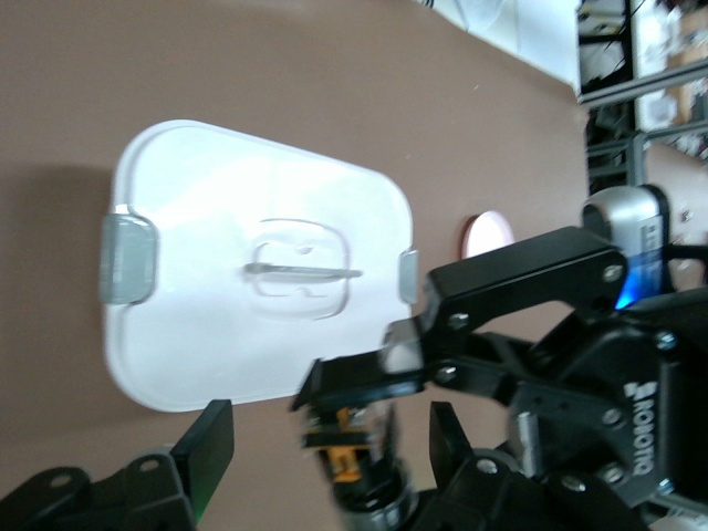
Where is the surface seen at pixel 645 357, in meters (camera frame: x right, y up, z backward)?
(0.107, -0.033, -0.159)

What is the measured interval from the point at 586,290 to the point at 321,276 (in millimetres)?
300

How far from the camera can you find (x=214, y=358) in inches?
13.86

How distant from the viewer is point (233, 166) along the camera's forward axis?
0.365 metres

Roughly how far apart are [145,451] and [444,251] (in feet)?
1.884

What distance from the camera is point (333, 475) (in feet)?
0.587

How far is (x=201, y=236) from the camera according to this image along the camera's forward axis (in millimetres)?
346

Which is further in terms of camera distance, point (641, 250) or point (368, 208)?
point (368, 208)

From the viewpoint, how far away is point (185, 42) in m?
0.489

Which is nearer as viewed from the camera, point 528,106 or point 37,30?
point 37,30

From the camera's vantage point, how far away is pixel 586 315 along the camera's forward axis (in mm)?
160

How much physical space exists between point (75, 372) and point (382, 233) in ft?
1.118

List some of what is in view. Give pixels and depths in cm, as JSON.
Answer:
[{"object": "switch", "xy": [356, 449], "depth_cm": 17.2}]

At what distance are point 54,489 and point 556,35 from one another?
1423 millimetres

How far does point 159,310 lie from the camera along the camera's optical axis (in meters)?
0.323

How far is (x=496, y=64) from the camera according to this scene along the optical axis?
0.946 m

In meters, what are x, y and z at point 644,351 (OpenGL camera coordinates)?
(0.107, -0.030, -0.158)

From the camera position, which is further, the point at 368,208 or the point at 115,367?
the point at 368,208
